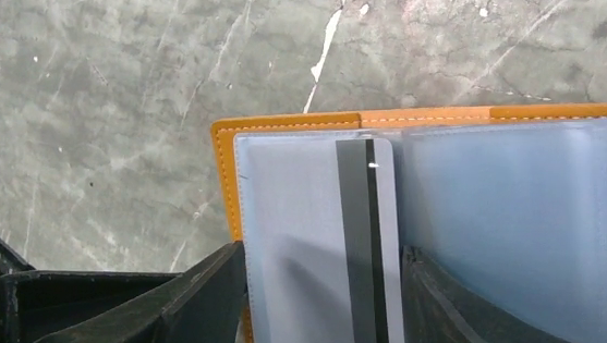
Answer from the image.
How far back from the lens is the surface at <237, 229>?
185 mm.
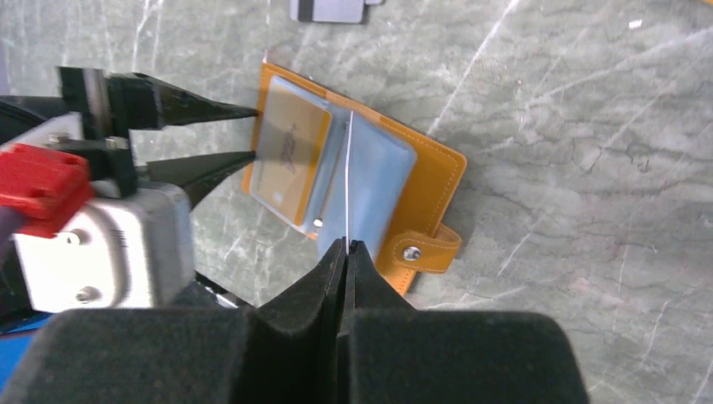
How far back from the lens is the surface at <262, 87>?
259 mm.
